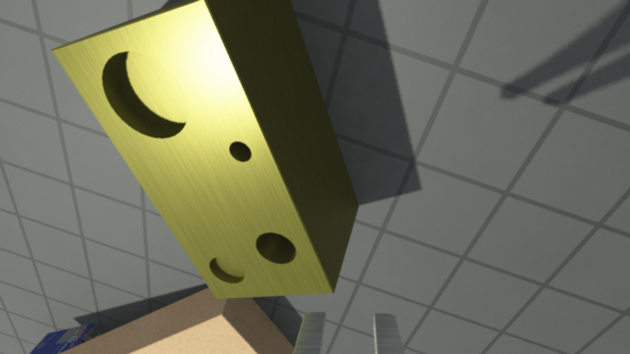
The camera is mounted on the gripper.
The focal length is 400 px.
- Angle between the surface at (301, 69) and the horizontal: 90°
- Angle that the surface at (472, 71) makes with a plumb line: 90°
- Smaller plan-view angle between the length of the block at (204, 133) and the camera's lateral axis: 71°
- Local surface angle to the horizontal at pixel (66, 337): 90°
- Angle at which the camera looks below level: 53°
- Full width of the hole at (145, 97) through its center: 3cm
